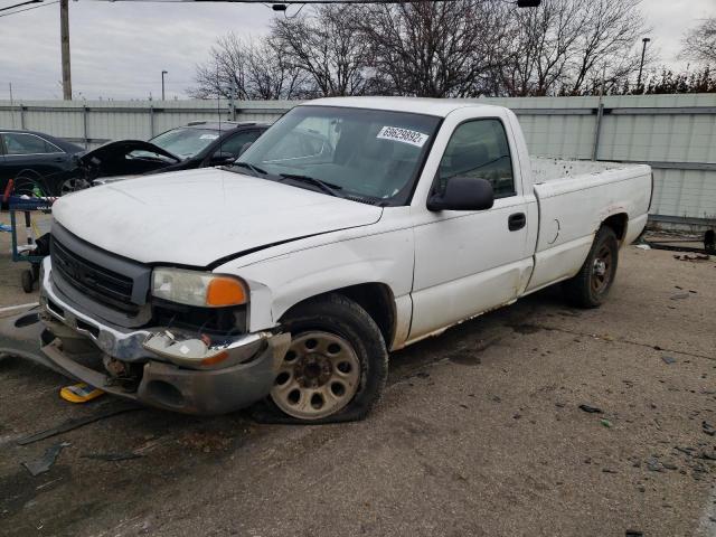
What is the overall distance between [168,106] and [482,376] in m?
15.7

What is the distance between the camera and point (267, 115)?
15.8m

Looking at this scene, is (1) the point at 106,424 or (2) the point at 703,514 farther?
(1) the point at 106,424

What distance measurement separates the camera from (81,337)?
10.4 feet

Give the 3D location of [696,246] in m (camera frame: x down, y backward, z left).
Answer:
(-0.36, -9.96, -5.53)

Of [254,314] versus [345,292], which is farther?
[345,292]

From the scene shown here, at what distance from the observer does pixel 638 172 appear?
6277 millimetres

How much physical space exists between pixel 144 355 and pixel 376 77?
25829mm

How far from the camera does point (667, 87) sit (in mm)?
14945

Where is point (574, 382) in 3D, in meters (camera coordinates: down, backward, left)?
(0.81, -4.34, -1.54)

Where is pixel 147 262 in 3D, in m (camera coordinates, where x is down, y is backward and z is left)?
(-0.03, -2.85, 0.99)

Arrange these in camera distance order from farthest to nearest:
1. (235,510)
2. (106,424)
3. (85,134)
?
(85,134)
(106,424)
(235,510)

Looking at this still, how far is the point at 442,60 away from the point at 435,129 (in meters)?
23.1

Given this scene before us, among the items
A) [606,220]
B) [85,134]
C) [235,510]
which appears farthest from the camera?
[85,134]

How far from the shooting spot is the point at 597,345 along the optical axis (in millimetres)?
5156

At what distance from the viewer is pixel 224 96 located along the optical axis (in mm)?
38812

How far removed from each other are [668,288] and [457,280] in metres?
4.41

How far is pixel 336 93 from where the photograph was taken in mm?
33688

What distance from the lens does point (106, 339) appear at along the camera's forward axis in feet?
9.56

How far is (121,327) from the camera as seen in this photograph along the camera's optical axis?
291 cm

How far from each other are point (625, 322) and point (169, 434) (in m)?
4.38

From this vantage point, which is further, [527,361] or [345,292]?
[527,361]

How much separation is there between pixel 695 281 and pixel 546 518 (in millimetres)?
5991
